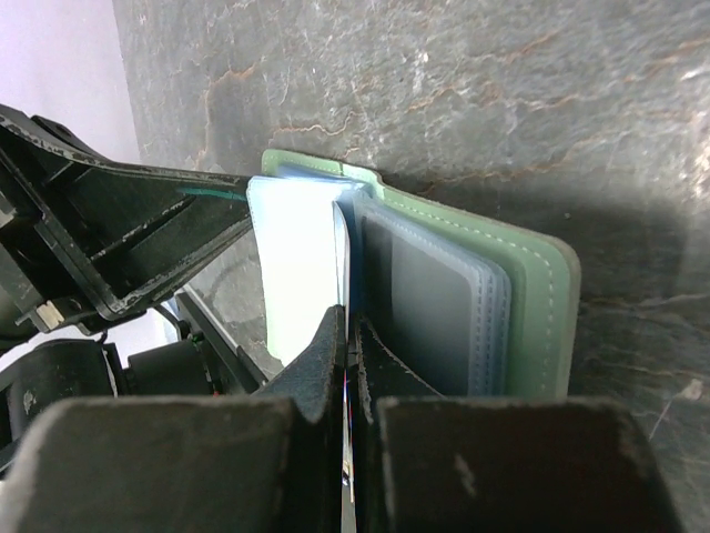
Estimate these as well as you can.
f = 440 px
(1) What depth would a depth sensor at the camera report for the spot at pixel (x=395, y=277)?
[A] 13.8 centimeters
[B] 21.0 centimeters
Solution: [A] 13.8 centimeters
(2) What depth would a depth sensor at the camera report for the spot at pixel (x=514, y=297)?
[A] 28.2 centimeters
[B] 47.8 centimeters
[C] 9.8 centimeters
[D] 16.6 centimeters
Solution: [C] 9.8 centimeters
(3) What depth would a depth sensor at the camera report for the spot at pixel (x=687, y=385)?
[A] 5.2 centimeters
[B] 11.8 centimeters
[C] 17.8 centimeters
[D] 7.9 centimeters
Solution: [D] 7.9 centimeters
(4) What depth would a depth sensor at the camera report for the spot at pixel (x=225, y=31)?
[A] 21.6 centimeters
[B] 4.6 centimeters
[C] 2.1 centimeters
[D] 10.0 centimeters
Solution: [A] 21.6 centimeters
